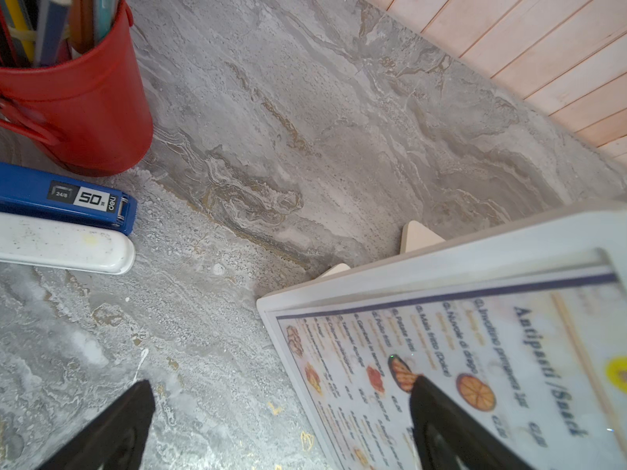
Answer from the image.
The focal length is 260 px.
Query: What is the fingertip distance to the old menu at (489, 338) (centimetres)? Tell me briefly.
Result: The old menu at (489, 338) sits 9.3 centimetres from the gripper's fingertips.
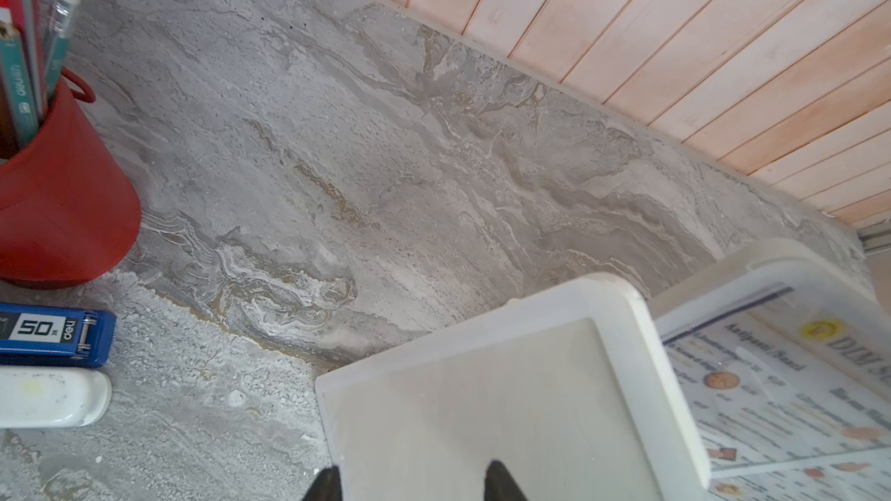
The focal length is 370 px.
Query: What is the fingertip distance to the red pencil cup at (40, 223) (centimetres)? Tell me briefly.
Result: The red pencil cup at (40, 223) sits 20.4 centimetres from the gripper's fingertips.
